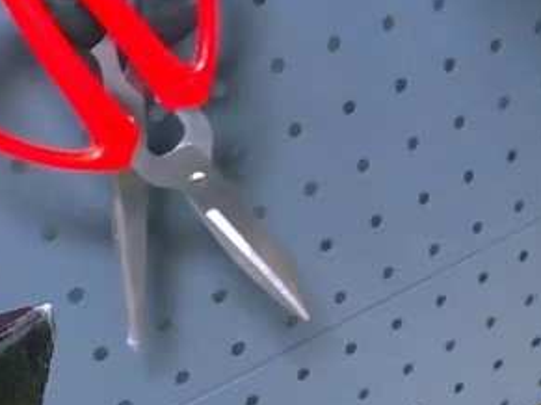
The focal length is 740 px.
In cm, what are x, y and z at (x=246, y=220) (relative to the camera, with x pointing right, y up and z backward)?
(-0.8, -0.6, -24.1)

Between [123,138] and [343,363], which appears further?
[343,363]

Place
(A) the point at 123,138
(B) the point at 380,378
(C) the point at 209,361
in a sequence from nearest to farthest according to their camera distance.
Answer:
1. (A) the point at 123,138
2. (C) the point at 209,361
3. (B) the point at 380,378

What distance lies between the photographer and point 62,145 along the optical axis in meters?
0.22

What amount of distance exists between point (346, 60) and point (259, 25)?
0.04 metres

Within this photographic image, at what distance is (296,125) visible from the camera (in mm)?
277

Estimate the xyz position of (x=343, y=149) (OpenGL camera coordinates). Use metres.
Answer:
(0.028, 0.020, -0.289)

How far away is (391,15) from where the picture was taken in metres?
0.28

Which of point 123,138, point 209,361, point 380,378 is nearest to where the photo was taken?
point 123,138

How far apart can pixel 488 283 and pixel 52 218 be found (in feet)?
0.68

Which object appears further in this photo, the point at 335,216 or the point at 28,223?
the point at 335,216

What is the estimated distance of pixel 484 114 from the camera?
12.50 inches

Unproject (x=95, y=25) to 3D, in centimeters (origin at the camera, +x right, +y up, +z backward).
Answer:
(-4.8, 4.8, -20.3)

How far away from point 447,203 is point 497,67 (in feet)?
0.20

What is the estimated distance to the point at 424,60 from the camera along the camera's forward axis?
0.29 metres

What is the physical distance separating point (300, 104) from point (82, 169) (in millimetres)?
95

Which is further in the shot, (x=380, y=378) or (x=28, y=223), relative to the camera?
(x=380, y=378)

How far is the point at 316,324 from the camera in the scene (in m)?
0.31

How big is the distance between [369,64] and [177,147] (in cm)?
9.7

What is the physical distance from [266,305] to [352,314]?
0.145 feet

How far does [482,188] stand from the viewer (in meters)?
0.33

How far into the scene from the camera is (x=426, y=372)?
34.3cm

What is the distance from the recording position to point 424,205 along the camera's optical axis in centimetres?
31.8
